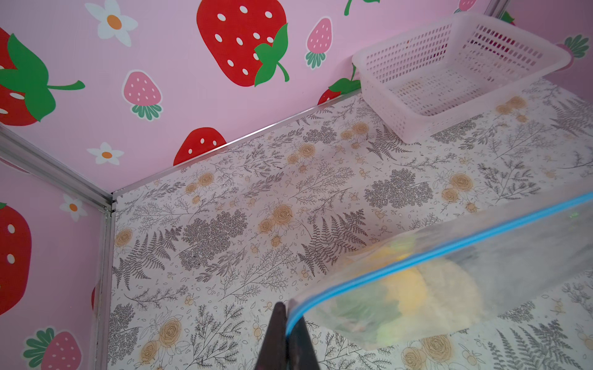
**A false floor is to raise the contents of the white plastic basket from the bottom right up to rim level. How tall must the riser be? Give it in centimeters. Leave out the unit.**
10.1

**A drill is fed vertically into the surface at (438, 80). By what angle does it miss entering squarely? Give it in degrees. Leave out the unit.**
1

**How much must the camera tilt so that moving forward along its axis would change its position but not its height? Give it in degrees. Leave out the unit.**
56

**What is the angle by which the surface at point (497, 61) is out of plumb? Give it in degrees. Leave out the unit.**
8

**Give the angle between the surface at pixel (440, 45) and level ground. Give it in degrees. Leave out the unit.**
78

